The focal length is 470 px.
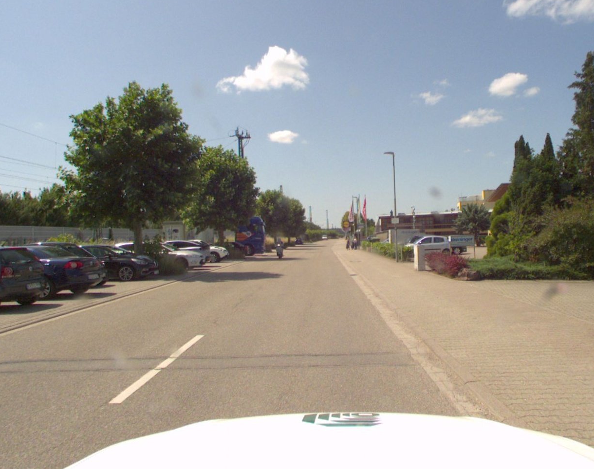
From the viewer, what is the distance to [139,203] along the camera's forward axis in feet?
65.9

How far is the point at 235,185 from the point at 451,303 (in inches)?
1143

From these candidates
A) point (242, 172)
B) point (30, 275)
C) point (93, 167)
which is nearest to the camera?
point (30, 275)

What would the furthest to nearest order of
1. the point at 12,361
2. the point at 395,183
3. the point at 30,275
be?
the point at 395,183, the point at 30,275, the point at 12,361

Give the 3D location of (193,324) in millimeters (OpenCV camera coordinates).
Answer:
(-1823, 1602, 8652)

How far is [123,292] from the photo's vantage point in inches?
571

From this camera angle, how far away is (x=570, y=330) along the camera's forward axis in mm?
6824

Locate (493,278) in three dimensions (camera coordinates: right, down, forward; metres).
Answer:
(6.54, 1.43, 15.18)

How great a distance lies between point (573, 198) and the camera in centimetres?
1485

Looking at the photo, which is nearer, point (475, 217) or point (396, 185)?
point (396, 185)

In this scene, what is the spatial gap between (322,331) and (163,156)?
51.6 feet

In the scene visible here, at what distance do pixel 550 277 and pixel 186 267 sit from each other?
15160 millimetres

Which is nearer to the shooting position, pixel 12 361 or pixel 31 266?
pixel 12 361

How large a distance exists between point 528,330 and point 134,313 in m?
7.82

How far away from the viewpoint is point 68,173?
20.6 meters

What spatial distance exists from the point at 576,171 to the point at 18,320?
1859 centimetres

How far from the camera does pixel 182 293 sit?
46.7 ft

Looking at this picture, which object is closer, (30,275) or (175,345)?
(175,345)

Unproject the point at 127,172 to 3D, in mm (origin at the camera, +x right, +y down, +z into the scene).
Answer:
(-6918, -2517, 20185)

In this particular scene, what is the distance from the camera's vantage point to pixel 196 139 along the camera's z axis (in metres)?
21.0

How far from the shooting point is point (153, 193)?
20.9 m

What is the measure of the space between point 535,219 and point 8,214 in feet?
167

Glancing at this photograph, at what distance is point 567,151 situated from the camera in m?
18.2
